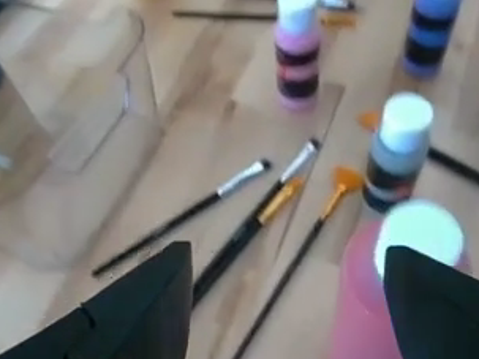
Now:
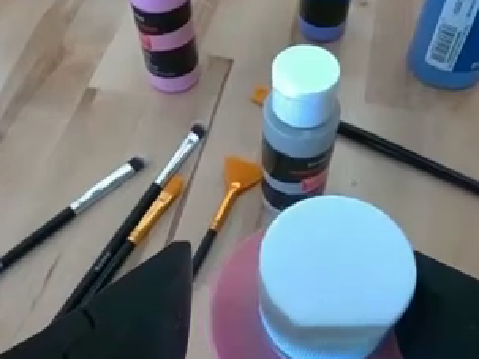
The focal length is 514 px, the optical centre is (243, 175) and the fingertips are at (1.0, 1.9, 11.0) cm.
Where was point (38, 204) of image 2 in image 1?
[193, 185]
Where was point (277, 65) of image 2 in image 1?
[388, 109]
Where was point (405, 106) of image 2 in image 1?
out of view
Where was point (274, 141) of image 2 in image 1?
[378, 160]
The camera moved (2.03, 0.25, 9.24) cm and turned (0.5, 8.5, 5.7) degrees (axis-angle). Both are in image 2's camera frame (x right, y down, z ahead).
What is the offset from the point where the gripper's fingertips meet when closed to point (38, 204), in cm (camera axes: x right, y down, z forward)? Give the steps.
Match in image 1: (193, 185)
Lens distortion: small
Corrected for the turn = (193, 185) rotated by (-0.5, -8.5, -5.7) degrees = (116, 199)
Shift in x = 116 - 38 = 78 px
Pixels from centre = 116 - 243 = -127 px
Depth = (focal length · move right - pixels from centre · move ahead) / shift = (514 · 2.03 - (-127) · 9.24) / 78 = (1043.42 - (-1173.48)) / 78 = 2216.9 / 78 = 28.4 cm
Right of the camera = (x - centre x) · depth / focal length = (38 - 243) · 28.4 / 514 = -11.3 cm
Down from the camera = (y - centre y) · depth / focal length = (204 - 175) · 28.4 / 514 = 1.6 cm
Offset = (right, down, depth) - fingertips = (-11.3, 1.6, 28.4) - (1.0, 1.9, 11.0) = (-12.3, -0.3, 17.4) cm
Would the fingertips close on that exact spot? no
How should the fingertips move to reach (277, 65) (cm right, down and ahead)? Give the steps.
Match in image 1: (388, 109)
Lens distortion: small
Corrected for the turn = (388, 109) rotated by (-0.5, -8.5, -5.7) degrees = (302, 105)
Shift in y = 105 - 65 = 40 px
Pixels from centre = 105 - 175 = -70 px
Depth = (focal length · move down - pixels from centre · move ahead) / shift = (514 · 0.25 - (-70) · 9.24) / 40 = (128.5 - (-646.8)) / 40 = 775.3 / 40 = 19.4 cm
Right of the camera = (x - centre x) · depth / focal length = (277 - 243) · 19.4 / 514 = 1.3 cm
Down from the camera = (y - centre y) · depth / focal length = (65 - 175) · 19.4 / 514 = -4.2 cm
Offset = (right, down, depth) - fingertips = (1.3, -4.2, 19.4) - (1.0, 1.9, 11.0) = (0.3, -6.1, 8.4) cm
Would the fingertips close on that exact spot? no
